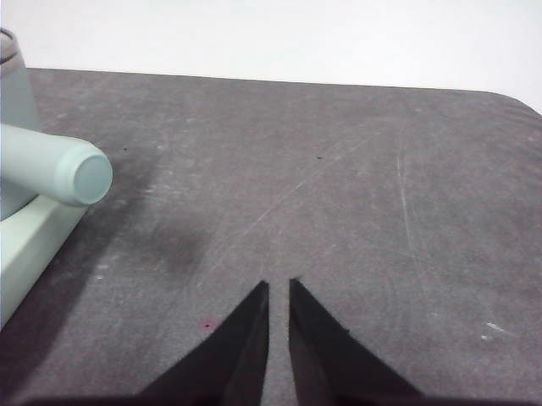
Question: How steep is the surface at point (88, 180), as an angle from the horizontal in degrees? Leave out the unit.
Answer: 90

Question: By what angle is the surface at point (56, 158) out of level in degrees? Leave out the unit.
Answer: 36

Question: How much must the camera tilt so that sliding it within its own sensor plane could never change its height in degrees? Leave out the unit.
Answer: 55

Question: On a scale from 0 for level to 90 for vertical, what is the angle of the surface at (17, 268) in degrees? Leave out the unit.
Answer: 85

